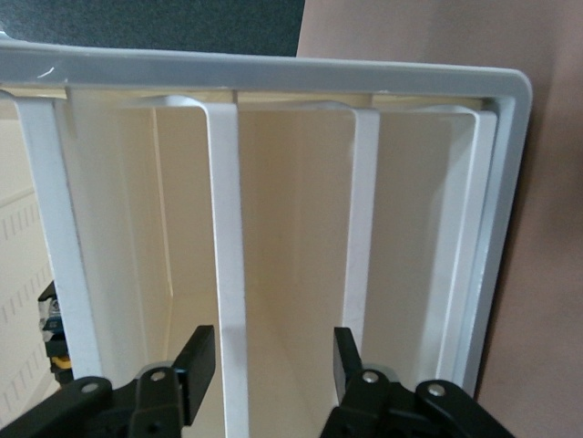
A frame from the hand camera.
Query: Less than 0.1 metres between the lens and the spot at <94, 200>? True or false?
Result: false
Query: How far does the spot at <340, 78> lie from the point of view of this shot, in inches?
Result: Depth: 5.7 inches.
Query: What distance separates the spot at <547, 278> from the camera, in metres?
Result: About 0.179 metres.
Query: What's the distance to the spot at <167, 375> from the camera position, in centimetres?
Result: Somewhere near 11.5 centimetres.
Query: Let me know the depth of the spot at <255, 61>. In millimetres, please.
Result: Roughly 135 millimetres from the viewpoint.
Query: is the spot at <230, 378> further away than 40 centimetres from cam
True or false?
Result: false
